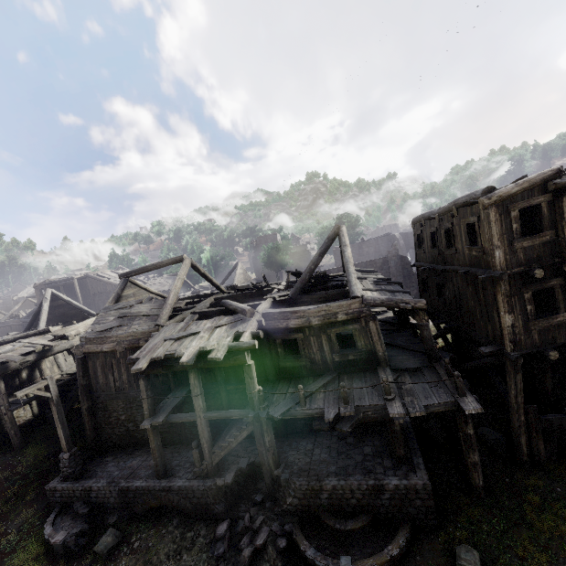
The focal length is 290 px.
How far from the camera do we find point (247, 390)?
11.0 meters

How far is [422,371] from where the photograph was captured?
1167 cm

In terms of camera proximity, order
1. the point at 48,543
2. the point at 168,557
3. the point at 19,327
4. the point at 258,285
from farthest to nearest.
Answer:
1. the point at 19,327
2. the point at 258,285
3. the point at 48,543
4. the point at 168,557

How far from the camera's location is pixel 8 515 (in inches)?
531

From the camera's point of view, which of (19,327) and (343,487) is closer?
(343,487)

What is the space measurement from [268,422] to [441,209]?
12.2m

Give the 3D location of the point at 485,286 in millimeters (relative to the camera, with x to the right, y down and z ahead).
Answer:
(7646, 147, 11118)

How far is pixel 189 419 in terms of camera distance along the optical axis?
11518 mm

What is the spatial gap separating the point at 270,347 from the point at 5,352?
16.3 metres

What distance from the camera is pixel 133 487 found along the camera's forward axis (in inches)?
467

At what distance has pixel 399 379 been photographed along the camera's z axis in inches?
456

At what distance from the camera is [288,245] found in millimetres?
63851

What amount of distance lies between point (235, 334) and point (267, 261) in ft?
128

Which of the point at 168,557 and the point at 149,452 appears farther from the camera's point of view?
the point at 149,452

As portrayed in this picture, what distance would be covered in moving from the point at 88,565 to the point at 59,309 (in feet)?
70.2

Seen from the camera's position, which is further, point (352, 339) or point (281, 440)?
point (352, 339)

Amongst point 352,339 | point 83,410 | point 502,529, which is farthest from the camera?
point 352,339

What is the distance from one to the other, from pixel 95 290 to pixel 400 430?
45002 millimetres

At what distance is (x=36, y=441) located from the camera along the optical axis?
16.9 meters

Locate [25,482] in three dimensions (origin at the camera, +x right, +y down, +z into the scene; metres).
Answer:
(-12.94, 10.01, 14.65)

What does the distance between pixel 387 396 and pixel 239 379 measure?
649 cm

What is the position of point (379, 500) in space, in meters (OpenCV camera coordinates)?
(3.14, 7.06, 9.53)

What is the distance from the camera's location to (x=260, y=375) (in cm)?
1316
